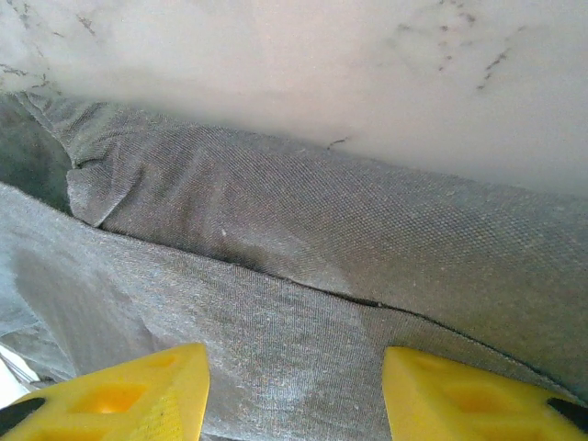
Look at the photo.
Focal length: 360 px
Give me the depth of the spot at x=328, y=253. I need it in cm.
8.7 cm
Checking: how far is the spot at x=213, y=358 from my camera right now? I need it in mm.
133 mm
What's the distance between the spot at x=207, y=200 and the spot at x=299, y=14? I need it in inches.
2.0 in
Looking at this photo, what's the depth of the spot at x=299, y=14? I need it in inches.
2.9 in
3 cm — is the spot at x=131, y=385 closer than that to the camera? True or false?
false
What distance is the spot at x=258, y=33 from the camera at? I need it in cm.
8.0 cm
